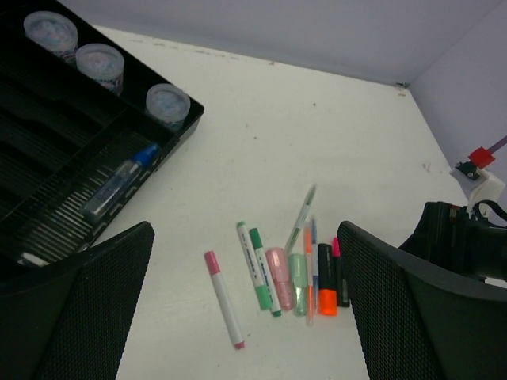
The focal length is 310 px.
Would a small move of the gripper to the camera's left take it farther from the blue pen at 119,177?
no
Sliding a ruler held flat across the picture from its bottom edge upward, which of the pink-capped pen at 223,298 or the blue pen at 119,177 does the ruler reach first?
the pink-capped pen
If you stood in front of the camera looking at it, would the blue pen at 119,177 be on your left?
no
